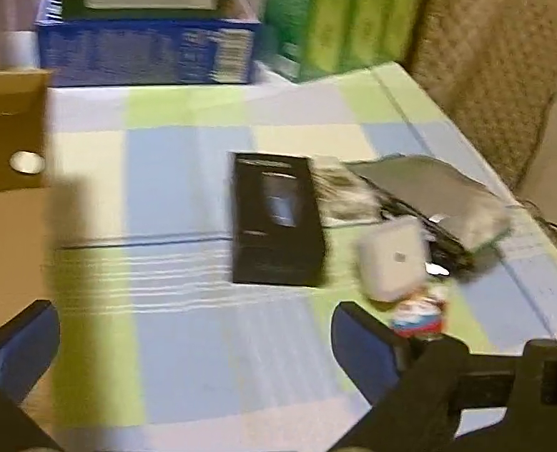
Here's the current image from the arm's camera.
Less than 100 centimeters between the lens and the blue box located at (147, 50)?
yes

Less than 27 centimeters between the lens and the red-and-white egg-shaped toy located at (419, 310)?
no

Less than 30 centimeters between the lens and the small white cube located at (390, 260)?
no

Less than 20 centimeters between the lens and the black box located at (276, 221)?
no

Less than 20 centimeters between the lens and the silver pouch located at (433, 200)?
no

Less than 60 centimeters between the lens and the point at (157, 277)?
yes

